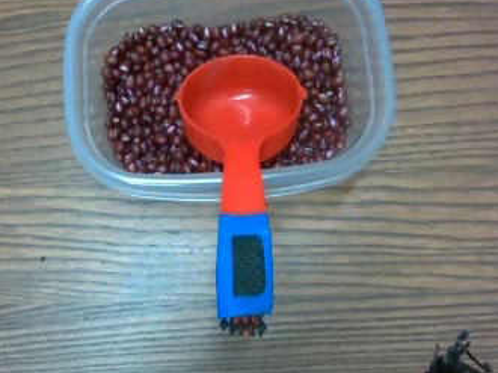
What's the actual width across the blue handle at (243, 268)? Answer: About 22mm across.
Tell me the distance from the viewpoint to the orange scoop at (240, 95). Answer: Looks like 284mm.
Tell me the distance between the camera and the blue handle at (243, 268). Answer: The blue handle at (243, 268) sits about 199mm away.
